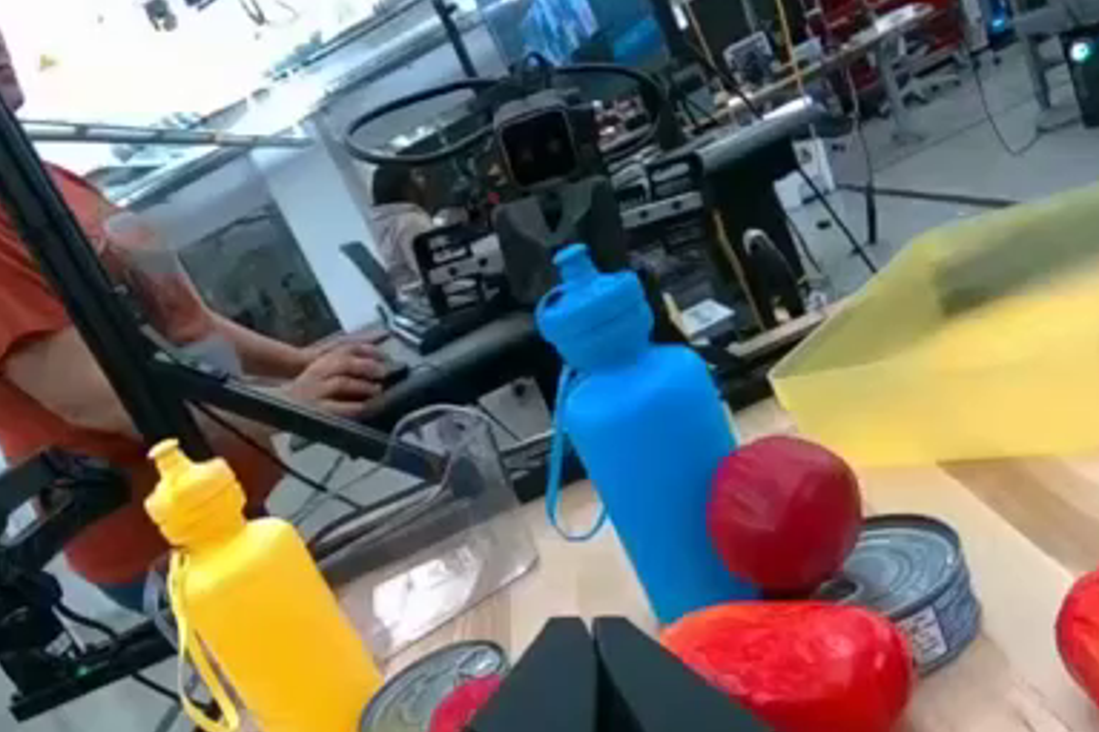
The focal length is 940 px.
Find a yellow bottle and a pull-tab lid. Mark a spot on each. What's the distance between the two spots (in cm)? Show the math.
Yellow bottle: pixel (259, 618), depth: about 47.4 cm
Pull-tab lid: pixel (592, 308), depth: about 42.0 cm
Gap in the image plane: about 22.0 cm
Depth gap = 47.4 - 42.0 = 5.4 cm
Straight-line distance = sqrt(gap in the image plane^2 + depth gap^2) = sqrt(22.0^2 + 5.4^2) = 22.7 cm
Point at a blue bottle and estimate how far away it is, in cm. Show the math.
Pixel: (644, 417)
Edge pixels: (584, 461), (715, 395)
Apparent span = sqrt((715 - 584)^2 + (461 - 395)^2) = 147 px
Actual span: about 6.8 cm
Distance from the camera = focal length * actual span / apparent span = 940 * 6.8 / 147 = 43.5 cm
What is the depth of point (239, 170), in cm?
528.1
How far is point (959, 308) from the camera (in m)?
0.704
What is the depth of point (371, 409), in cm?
117.4
